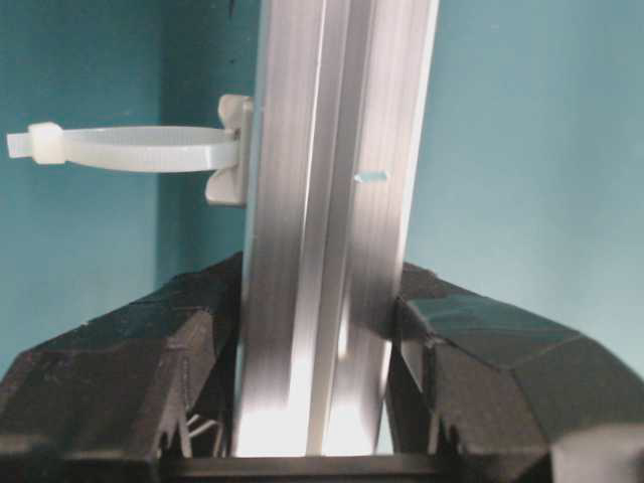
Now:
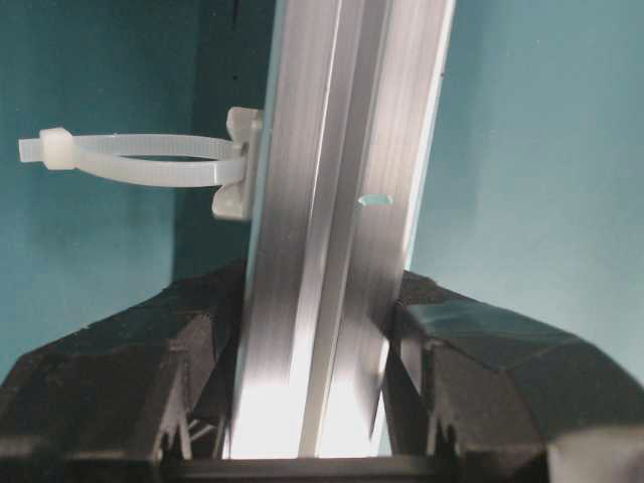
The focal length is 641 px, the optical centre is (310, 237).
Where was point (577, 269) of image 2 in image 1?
[546, 210]
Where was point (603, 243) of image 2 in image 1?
[569, 186]
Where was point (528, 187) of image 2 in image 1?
[501, 138]
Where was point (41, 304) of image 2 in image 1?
[75, 248]
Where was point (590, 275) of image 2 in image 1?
[558, 216]
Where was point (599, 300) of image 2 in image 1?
[567, 238]
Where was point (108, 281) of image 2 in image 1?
[134, 226]
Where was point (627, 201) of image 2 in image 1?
[588, 148]
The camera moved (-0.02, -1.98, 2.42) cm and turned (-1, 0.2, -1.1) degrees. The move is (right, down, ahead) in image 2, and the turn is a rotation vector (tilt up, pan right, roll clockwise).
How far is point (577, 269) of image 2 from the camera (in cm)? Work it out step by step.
Match in image 1: (546, 210)
Lens distortion: small
Without the rotation = (546, 210) rotated by (1, -0.2, 1.1) degrees = (544, 203)
Parallax in y = 203 − 269 = -66 px
Pixels from centre = 203 − 237 = -34 px
Depth = (focal length × move down − pixels from centre × move ahead) ÷ parallax = (641 × (-1.98) − (-34) × 2.42) ÷ (-66) = (-1269.18 − (-82.28)) ÷ (-66) = -1186.9 ÷ (-66) = 18.0 cm
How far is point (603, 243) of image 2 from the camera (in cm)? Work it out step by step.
Match in image 1: (569, 186)
Lens distortion: small
Without the rotation = (569, 186) rotated by (1, -0.2, 1.1) degrees = (568, 180)
Parallax in y = 180 − 243 = -63 px
Pixels from centre = 180 − 237 = -57 px
Depth = (focal length × move down − pixels from centre × move ahead) ÷ parallax = (641 × (-1.98) − (-57) × 2.42) ÷ (-63) = (-1269.18 − (-137.94)) ÷ (-63) = -1131.24 ÷ (-63) = 18.0 cm
